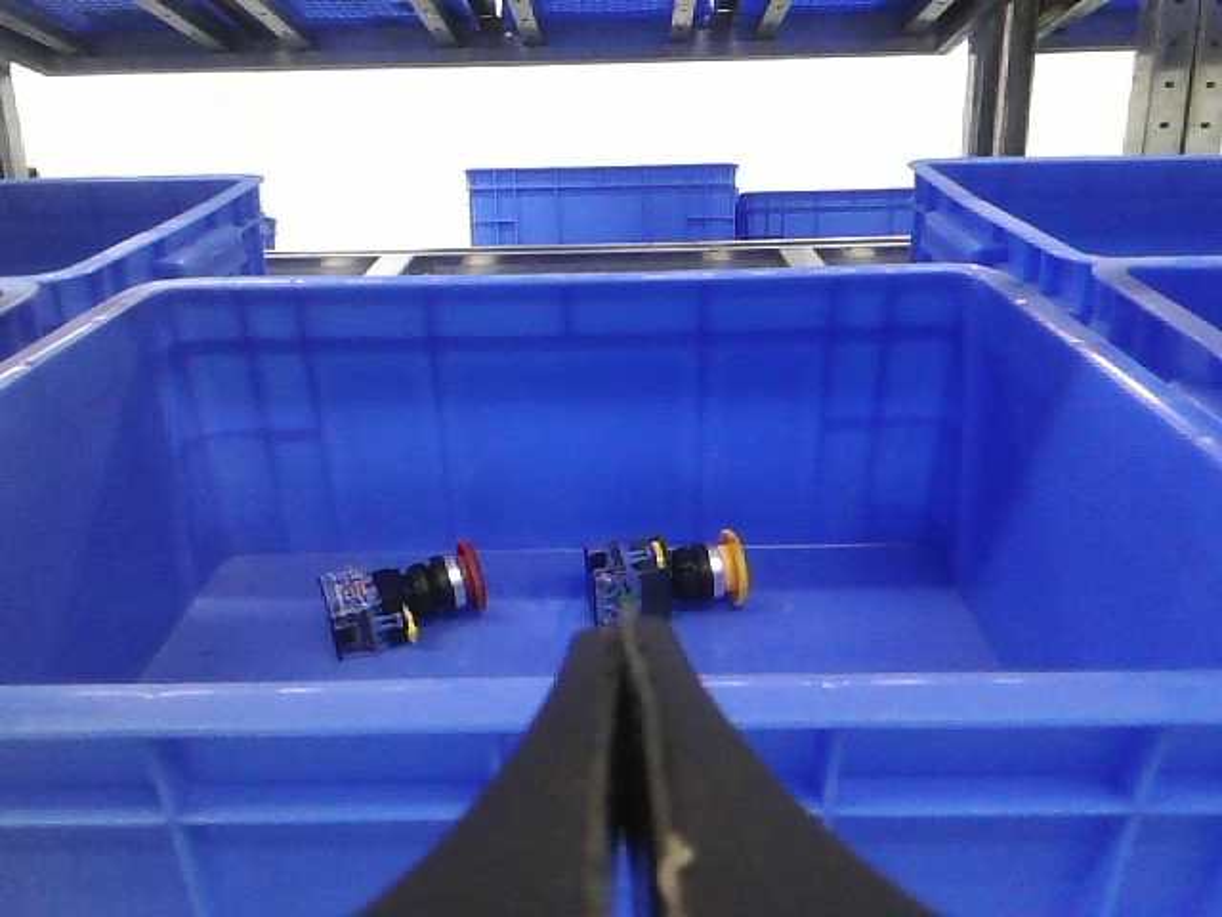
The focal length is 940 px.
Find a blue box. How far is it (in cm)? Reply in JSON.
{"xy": [969, 658], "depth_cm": 44.4}
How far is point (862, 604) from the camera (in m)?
0.48
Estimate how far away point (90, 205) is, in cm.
78.6
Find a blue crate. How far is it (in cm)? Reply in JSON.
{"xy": [608, 201], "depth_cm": 151.0}
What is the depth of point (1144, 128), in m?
1.31
